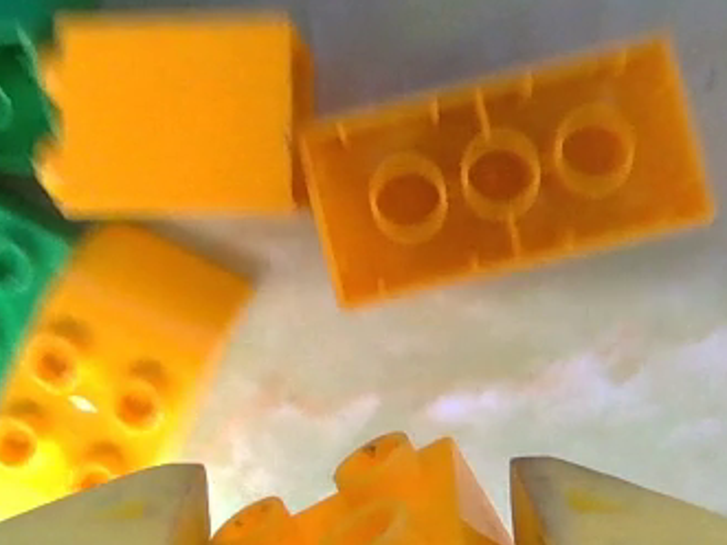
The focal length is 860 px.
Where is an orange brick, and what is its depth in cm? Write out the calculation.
Location: (563, 157)
Edges: (316, 221), (693, 126)
Size in the image = √((693 − 316)² + (221 − 126)²) = 389 px
Real size ≈ 6.4 cm
Depth = focal length × real size ÷ size in the image = 860 × 6.4 ÷ 389 = 14.1 cm
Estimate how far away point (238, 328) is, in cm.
16.8
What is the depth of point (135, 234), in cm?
16.4
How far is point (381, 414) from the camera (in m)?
0.17
